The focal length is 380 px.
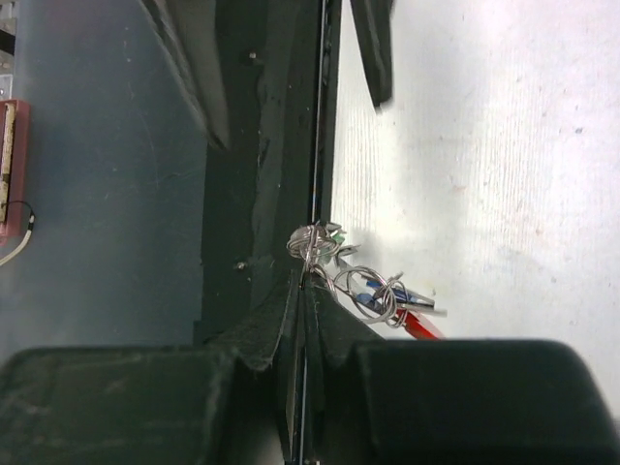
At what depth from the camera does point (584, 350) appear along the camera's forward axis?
319mm

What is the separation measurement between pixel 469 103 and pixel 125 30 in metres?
0.458

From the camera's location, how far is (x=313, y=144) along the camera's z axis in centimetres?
41.4

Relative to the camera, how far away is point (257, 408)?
0.053 meters

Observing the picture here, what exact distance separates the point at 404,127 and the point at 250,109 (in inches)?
7.00

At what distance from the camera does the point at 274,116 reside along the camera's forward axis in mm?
430

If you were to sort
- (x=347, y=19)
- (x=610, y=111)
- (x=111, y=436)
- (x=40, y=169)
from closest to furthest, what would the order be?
(x=111, y=436) < (x=610, y=111) < (x=347, y=19) < (x=40, y=169)

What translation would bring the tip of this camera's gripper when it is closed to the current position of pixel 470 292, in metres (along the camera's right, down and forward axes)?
(0.153, 0.038, 0.203)

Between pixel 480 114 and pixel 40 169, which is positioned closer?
pixel 480 114

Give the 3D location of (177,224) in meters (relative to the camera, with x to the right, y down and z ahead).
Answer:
(-0.160, -0.008, 0.469)

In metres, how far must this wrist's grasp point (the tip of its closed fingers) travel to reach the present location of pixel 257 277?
0.286

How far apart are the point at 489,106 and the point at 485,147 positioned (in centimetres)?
3.9

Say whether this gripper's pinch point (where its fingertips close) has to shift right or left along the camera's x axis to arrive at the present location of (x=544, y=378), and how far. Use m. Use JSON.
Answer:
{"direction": "right", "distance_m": 0.023}

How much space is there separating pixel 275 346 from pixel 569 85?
380mm

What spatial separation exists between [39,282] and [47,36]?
369 millimetres

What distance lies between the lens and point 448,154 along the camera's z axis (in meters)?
0.365

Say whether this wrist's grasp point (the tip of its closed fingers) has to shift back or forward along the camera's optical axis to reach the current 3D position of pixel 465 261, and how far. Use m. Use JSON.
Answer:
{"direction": "forward", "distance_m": 0.205}

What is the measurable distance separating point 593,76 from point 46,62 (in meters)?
0.694

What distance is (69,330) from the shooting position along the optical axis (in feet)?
1.724

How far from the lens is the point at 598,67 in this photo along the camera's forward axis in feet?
1.068

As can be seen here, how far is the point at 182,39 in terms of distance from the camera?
109 millimetres

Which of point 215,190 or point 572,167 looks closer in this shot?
point 572,167

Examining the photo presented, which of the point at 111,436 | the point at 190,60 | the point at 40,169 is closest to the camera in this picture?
the point at 111,436

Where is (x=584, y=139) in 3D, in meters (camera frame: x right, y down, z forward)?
(0.239, -0.079, 0.326)

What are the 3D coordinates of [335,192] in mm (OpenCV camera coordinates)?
(29, -41, 403)

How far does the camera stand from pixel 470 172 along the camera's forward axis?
0.357 meters

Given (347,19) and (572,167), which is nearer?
(572,167)
